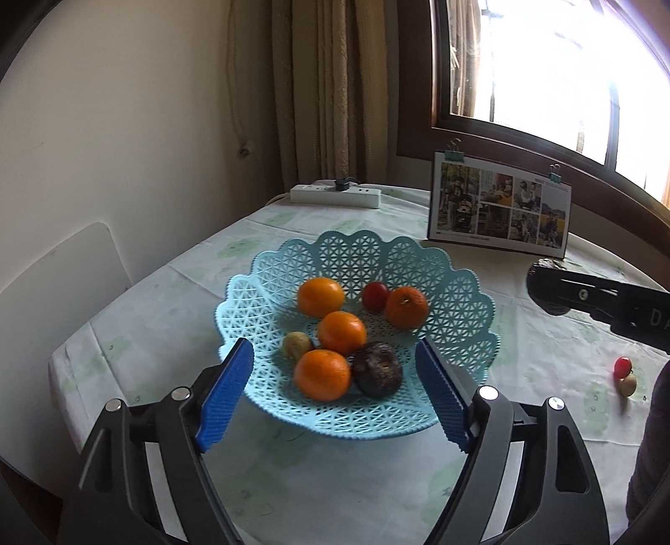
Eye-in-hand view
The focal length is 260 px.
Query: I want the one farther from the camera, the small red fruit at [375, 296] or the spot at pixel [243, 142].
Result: the spot at pixel [243, 142]
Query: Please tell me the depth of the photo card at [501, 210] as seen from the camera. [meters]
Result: approx. 0.348 m
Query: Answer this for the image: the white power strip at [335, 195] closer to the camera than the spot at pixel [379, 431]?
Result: nope
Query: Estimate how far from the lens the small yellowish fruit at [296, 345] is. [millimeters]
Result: approx. 191 mm
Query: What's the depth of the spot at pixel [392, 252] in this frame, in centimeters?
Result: approx. 27.0 cm
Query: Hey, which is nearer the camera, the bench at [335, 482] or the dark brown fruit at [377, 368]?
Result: the bench
